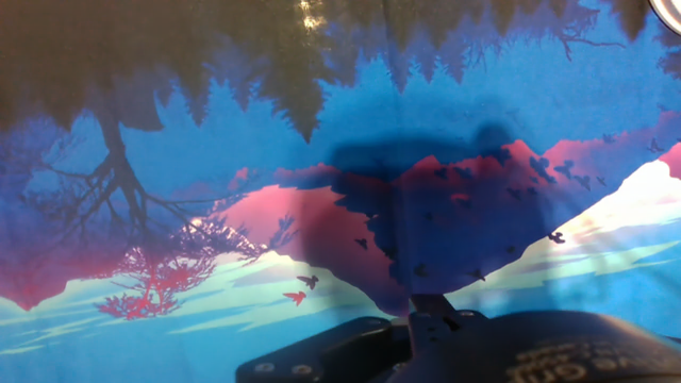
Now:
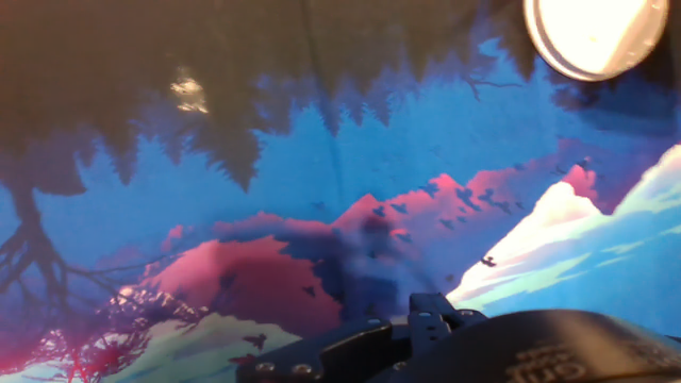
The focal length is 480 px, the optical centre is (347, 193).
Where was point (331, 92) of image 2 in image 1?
[402, 43]
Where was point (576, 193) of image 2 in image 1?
[671, 174]
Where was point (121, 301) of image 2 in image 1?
[192, 230]
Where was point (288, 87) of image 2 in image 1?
[358, 37]
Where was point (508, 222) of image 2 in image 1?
[585, 199]
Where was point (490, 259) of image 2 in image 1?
[558, 235]
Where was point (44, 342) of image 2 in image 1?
[127, 256]
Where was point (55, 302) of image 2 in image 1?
[136, 224]
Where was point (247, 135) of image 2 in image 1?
[312, 85]
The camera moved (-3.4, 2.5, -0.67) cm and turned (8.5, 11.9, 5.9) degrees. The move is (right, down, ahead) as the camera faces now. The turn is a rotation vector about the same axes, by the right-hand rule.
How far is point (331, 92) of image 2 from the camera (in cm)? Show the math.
Same point in image 1: (402, 43)
Lens distortion: small
Without the rotation = (402, 43) rotated by (-8.5, -11.9, -5.9) degrees = (290, 119)
Parallax in x = 290 - 331 = -41 px
Pixels from centre = 290 - 347 = -57 px
Depth = (focal length × move right - pixels from centre × move ahead) / parallax = (480 × (-3.4) - (-57) × (-0.67)) / (-41) = (-1632 - 38.19) / (-41) = -1670.19 / (-41) = 40.7 cm
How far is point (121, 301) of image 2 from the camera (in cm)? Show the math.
Same point in image 1: (192, 230)
Lens distortion: small
Without the rotation = (192, 230) rotated by (-8.5, -11.9, -5.9) degrees = (75, 334)
Parallax in x = 75 - 121 = -46 px
Pixels from centre = 75 - 347 = -272 px
Depth = (focal length × move right - pixels from centre × move ahead) / parallax = (480 × (-3.4) - (-272) × (-0.67)) / (-46) = (-1632 - 182.24) / (-46) = -1814.24 / (-46) = 39.4 cm
